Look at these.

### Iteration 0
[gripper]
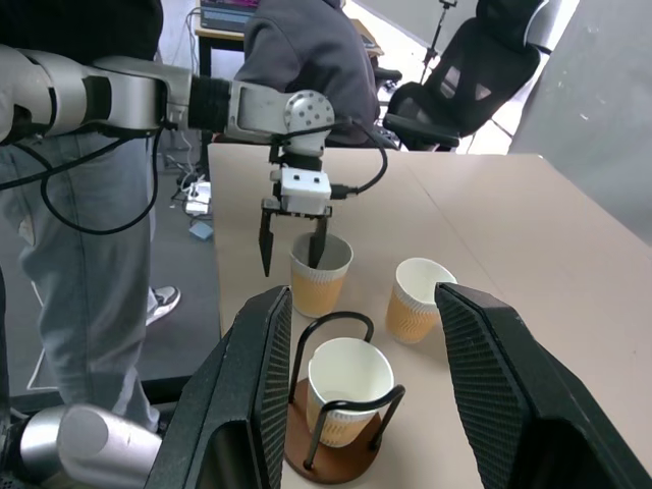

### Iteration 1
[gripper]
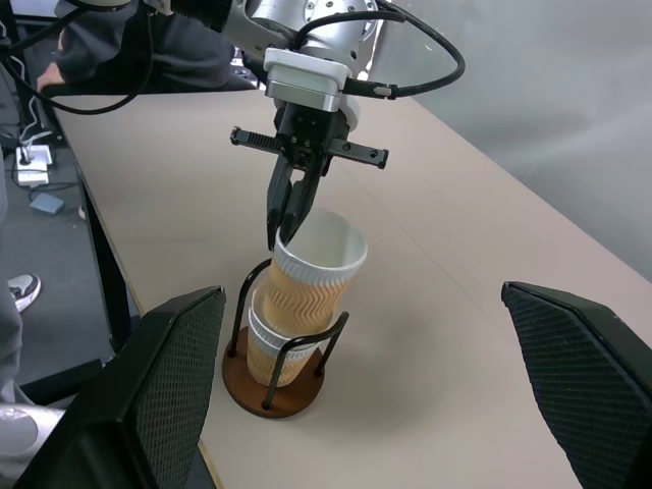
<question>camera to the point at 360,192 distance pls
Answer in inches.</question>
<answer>25.2</answer>
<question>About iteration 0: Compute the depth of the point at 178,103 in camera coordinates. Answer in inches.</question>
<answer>15.1</answer>
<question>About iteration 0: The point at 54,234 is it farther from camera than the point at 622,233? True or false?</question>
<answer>False</answer>
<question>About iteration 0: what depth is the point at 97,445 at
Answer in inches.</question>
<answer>14.8</answer>
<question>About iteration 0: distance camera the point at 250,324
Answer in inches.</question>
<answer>3.1</answer>
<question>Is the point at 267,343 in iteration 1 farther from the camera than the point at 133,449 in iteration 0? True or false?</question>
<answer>False</answer>
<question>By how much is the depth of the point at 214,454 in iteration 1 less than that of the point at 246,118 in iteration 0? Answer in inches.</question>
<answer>3.0</answer>
